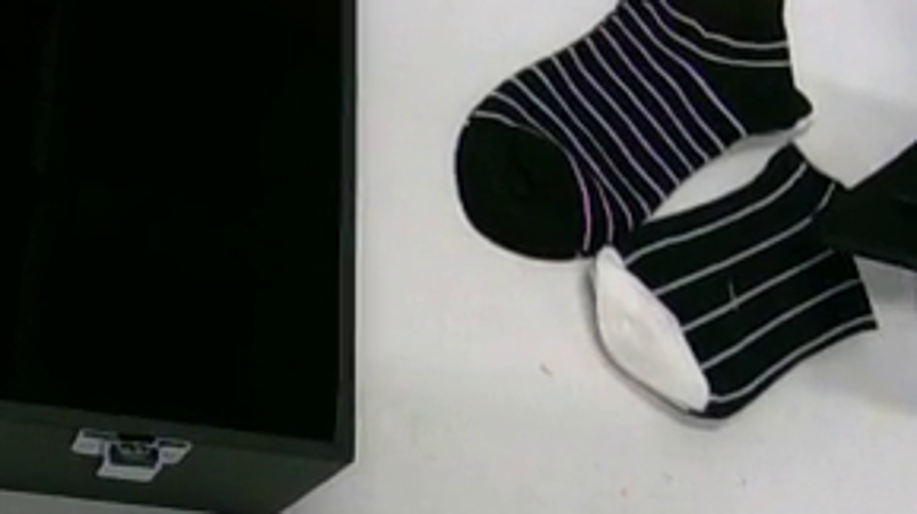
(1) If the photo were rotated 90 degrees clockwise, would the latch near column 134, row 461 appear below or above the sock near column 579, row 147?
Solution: above
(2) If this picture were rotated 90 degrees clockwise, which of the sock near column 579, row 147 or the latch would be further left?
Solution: the latch
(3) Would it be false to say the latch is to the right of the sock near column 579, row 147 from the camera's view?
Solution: yes
